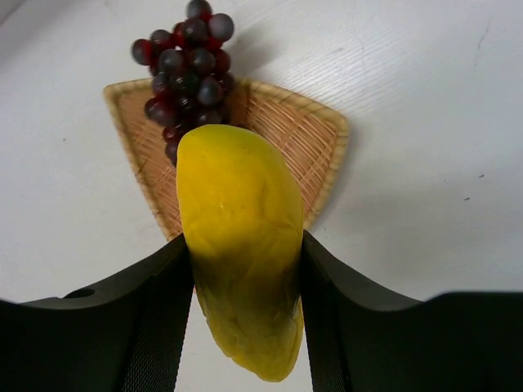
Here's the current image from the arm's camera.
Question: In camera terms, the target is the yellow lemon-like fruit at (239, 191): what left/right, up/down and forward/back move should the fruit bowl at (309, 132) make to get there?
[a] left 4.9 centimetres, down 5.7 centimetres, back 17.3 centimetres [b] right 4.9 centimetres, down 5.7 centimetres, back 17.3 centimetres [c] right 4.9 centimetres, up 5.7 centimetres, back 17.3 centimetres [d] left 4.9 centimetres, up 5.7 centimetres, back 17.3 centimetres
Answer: a

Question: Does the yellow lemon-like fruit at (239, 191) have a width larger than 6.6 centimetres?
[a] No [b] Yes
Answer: a

